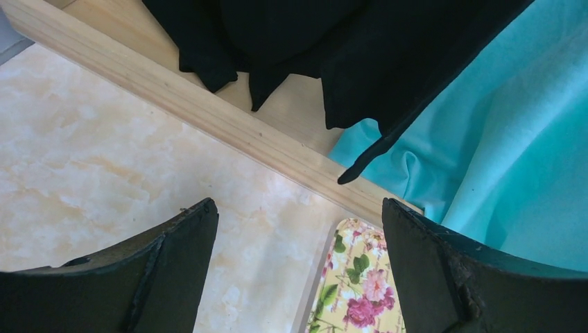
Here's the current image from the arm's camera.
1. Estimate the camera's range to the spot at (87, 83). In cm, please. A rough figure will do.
Around 31 centimetres.
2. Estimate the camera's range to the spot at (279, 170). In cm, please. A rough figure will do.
Around 35 centimetres.
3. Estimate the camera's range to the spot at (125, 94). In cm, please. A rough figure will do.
Around 32 centimetres.
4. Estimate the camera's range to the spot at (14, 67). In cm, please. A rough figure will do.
Around 29 centimetres.
